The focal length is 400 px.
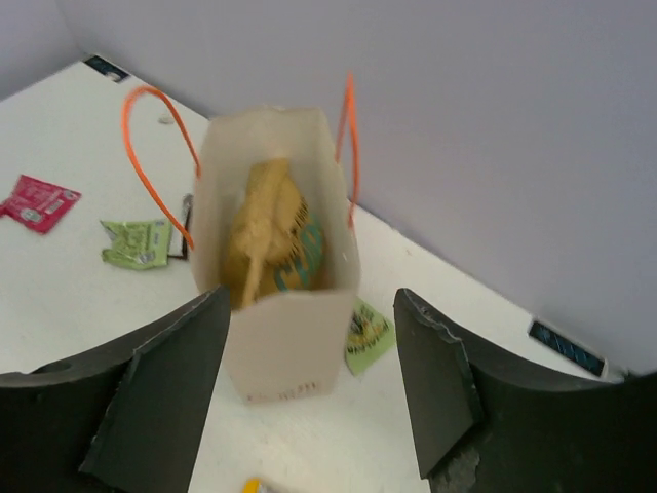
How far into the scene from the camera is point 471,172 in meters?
0.501

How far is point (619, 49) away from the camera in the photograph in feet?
1.090

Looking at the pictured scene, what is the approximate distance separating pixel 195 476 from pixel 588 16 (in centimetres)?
59.1

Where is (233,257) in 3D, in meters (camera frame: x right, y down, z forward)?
(-0.081, 0.004, 0.343)

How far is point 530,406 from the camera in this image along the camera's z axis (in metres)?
0.051

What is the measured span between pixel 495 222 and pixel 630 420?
1.747 ft

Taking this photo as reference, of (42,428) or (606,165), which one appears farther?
(606,165)

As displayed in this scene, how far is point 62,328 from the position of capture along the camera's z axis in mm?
527

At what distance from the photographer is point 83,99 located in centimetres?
76.5

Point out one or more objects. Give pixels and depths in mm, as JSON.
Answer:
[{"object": "large chip bag", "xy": [269, 231], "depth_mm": 354}, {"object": "greenish packet", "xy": [366, 333], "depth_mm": 549}]

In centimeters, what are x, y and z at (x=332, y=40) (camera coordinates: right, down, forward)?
(0.4, -26.1, 49.1)

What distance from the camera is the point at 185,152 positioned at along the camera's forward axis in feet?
2.334

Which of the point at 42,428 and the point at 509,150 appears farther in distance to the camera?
the point at 509,150

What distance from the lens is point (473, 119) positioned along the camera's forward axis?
452 mm

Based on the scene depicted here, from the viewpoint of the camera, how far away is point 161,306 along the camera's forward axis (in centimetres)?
55.5

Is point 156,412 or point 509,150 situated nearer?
point 156,412

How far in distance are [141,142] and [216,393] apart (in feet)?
1.558

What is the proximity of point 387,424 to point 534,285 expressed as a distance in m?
0.283
